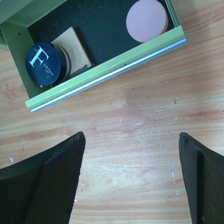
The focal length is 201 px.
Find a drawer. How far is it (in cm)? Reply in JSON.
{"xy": [103, 74], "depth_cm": 25.3}
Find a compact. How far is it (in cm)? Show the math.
Position in the image: (43, 63)
Opposite edges: (26, 64), (69, 64)
Span in pixels = 69 - 26 = 43 px
True span ≈ 6.7 cm
Distance from the camera = focal length · true span / span in pixels = 201 · 6.7 / 43 = 31.3 cm
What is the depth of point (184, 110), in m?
0.284
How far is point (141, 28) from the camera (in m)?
0.261
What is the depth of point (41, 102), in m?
0.287
